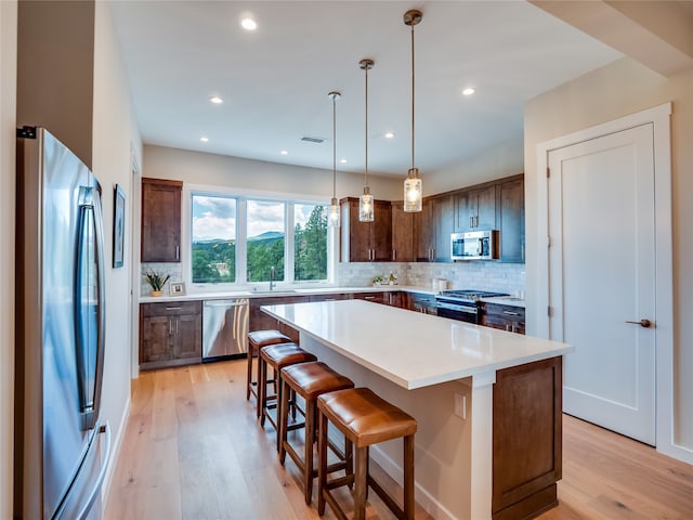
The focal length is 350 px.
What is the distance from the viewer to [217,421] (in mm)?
2920

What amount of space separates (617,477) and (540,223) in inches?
78.4

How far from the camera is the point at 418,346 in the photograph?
1.88 metres

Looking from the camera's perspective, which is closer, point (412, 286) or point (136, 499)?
point (136, 499)

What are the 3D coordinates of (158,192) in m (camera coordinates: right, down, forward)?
(-2.42, -0.87, 4.51)

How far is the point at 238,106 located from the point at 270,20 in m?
1.38

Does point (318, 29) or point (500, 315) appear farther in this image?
point (500, 315)

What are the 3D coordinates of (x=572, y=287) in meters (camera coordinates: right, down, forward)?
(1.95, 0.24, 3.01)

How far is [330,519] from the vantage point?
1.82 m

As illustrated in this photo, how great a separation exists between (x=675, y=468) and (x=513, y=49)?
3.03 meters

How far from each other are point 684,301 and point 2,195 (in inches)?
137

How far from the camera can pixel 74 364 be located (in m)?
1.13

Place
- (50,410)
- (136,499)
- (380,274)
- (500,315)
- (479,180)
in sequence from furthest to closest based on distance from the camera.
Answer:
(380,274)
(479,180)
(500,315)
(136,499)
(50,410)

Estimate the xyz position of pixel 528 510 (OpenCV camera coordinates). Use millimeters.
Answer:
(943, 1296, 1808)

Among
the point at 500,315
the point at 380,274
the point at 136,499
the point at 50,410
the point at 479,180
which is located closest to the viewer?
the point at 50,410

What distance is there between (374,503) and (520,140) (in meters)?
4.34

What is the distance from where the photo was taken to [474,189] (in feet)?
15.7

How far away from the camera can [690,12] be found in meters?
2.14

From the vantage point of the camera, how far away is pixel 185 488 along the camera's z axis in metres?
2.08

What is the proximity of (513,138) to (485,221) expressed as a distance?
109 centimetres

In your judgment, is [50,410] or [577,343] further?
[577,343]

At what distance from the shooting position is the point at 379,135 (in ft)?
14.1

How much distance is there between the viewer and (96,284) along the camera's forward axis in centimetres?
141
